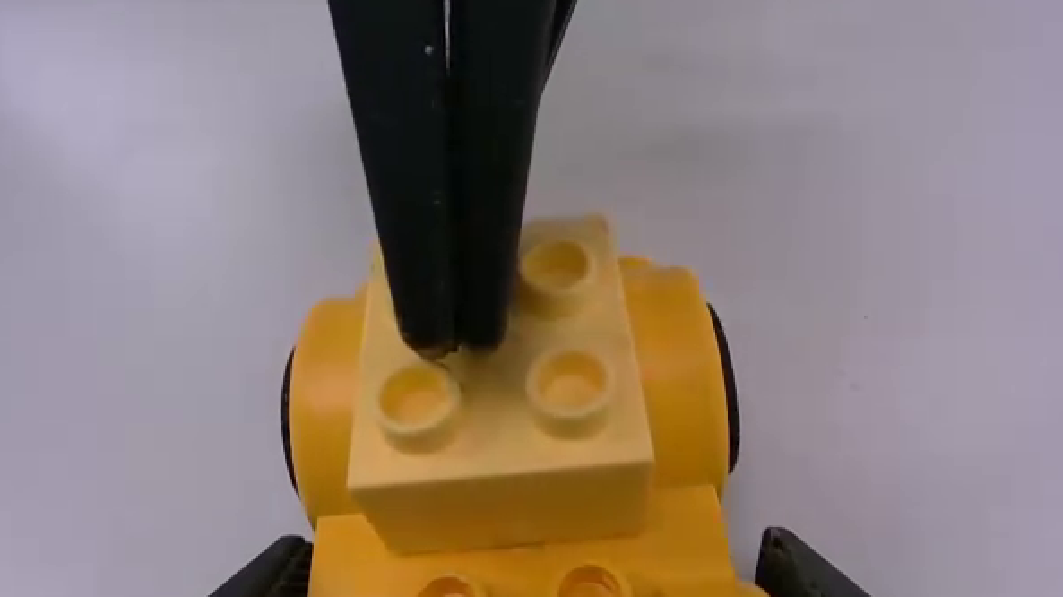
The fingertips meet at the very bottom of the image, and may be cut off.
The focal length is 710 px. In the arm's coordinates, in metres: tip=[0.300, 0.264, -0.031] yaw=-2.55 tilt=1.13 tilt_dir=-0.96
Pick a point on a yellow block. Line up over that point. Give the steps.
Yellow block: at (517, 443)
Spot straight below the gripper: (534, 574)
Offset right in the picture ≈ 0.000 m
Offset up in the picture ≈ 0.004 m
Picture right, in the arm's axes = (cos(yaw), sin(yaw)) = (cos(-2.55), sin(-2.55)) = (-0.830, -0.558)
Picture up, in the arm's axes = (-sin(yaw), cos(yaw)) = (0.558, -0.830)
Move = offset right × picture right + offset up × picture up = 0.000 × (-0.830, -0.558) + 0.004 × (0.558, -0.830) = (0.002, -0.003) m
Target = tip + move = (0.300, 0.264) + (0.002, -0.003) = (0.302, 0.261) m
Length of the move = √(0.002² + (-0.003)²) = 0.004 m
Lined up already (within 0.02 m)? 0.004 < 0.02, so yes
